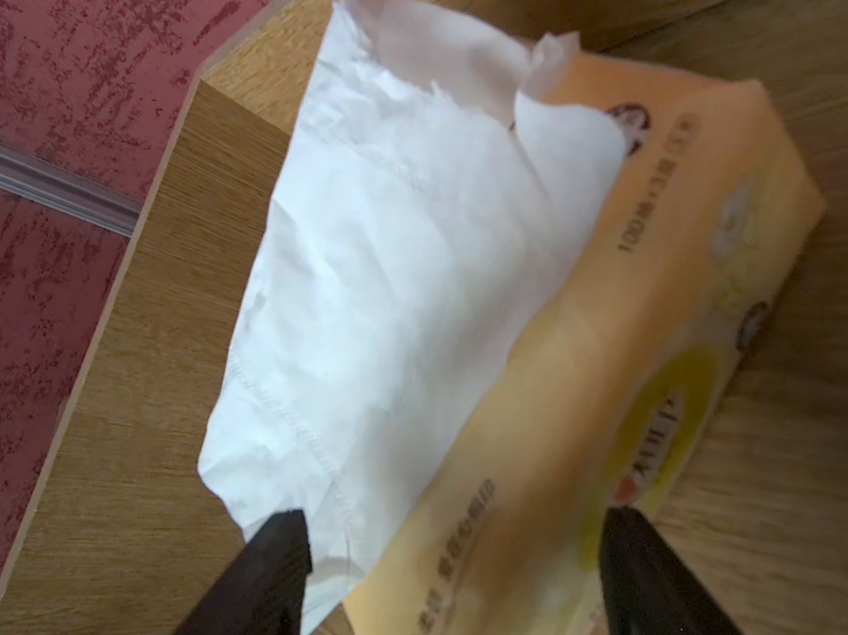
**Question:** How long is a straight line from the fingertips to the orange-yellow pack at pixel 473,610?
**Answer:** 10 mm

